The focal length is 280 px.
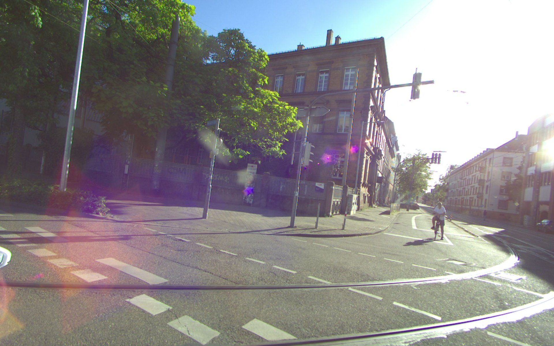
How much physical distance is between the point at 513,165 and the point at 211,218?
76.8 metres

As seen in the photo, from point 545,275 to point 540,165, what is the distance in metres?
41.8

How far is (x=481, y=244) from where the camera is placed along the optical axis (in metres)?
13.6

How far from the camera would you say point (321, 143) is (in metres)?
28.6

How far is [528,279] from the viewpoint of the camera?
705 cm

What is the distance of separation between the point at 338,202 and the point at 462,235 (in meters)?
7.61

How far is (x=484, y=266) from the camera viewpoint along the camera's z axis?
8183mm

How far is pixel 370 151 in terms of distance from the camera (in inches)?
1161

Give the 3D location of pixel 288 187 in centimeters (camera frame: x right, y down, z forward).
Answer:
(55, 35, 1585)

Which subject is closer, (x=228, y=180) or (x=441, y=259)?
(x=441, y=259)

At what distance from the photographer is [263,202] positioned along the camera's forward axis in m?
15.5

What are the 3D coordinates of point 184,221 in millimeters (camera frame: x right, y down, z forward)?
(-3096, 1299, 9437)

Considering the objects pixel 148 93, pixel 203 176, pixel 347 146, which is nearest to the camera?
pixel 148 93

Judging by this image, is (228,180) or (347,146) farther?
(347,146)

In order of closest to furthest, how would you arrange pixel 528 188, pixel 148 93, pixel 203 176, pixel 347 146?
pixel 148 93
pixel 203 176
pixel 347 146
pixel 528 188

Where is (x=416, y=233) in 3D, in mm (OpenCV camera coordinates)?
(7647, 2810, 15713)

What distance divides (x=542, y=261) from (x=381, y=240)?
5.74m

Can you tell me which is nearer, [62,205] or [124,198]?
[62,205]

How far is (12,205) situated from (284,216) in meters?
9.63

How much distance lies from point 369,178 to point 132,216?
2784 centimetres

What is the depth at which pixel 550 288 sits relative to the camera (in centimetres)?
645

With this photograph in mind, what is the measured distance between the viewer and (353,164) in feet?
88.6

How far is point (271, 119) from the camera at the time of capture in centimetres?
1364
